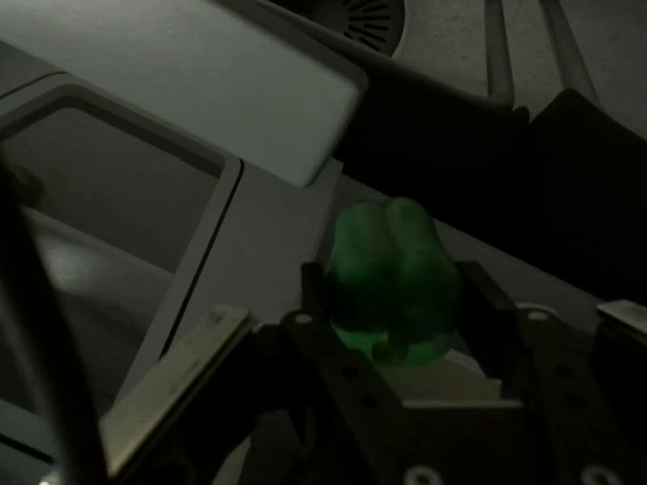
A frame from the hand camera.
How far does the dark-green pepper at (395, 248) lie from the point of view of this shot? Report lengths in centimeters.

16.0

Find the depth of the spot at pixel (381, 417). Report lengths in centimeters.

8.3

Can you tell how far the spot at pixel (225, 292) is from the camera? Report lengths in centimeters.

27.6

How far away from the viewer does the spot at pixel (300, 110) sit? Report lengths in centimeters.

21.0

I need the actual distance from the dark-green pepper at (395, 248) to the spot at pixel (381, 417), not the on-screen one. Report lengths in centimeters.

8.2

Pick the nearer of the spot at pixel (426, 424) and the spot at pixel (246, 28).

spot at pixel (426, 424)

